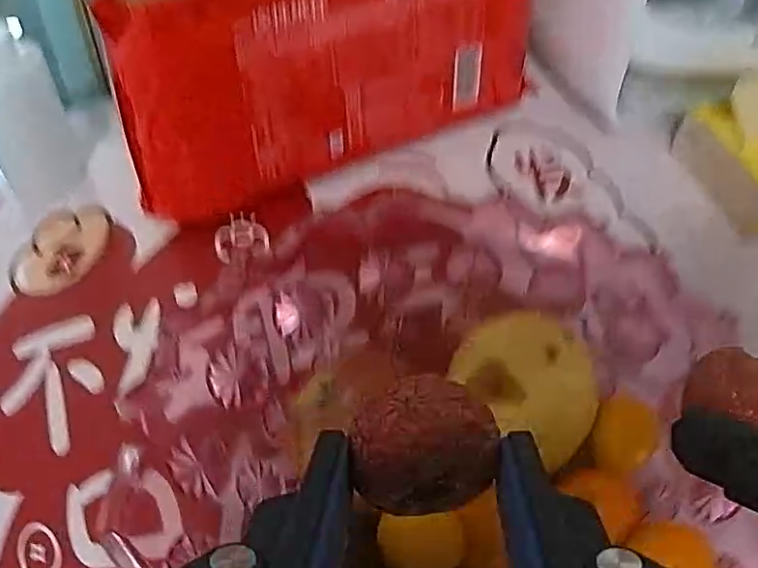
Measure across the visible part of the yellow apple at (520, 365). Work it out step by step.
Real size: about 6.5 cm
Endpoints: (474, 328), (593, 425)
Apparent size = sqrt((593 - 474)^2 + (425 - 328)^2) = 154 px
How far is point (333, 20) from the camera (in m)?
0.29
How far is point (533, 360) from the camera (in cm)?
23.0
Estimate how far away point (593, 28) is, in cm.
37.0
